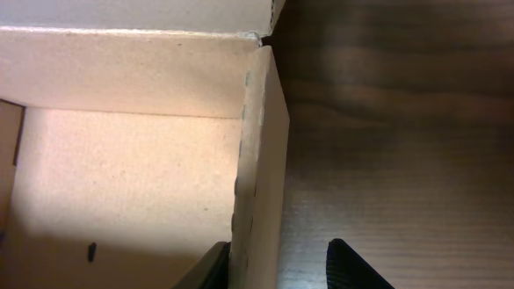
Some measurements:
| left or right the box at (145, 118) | left |
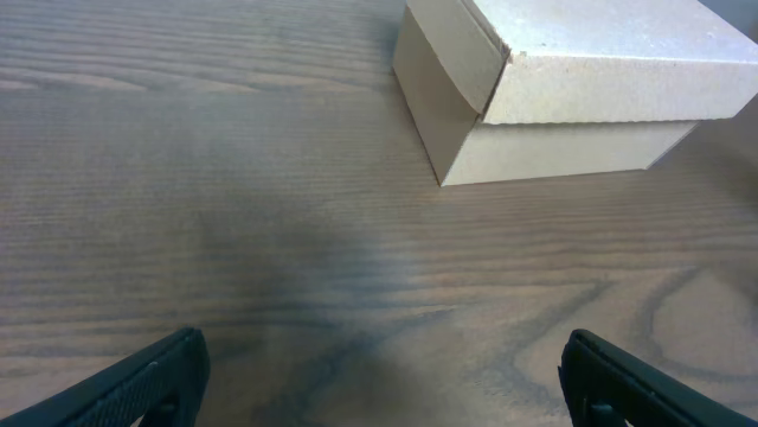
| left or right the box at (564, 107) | right |
